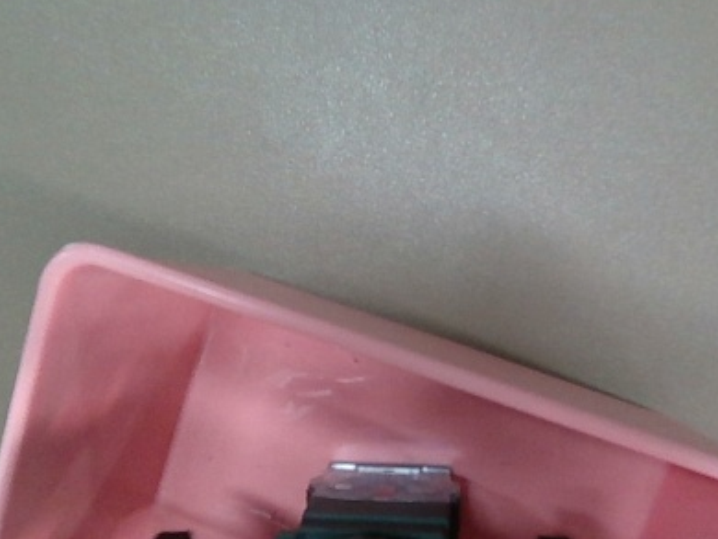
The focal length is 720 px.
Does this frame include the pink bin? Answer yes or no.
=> Yes
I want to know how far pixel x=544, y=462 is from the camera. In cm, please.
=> ~18.3 centimetres
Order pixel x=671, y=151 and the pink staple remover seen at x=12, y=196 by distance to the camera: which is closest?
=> No pink staple remover in view
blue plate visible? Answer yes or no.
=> No
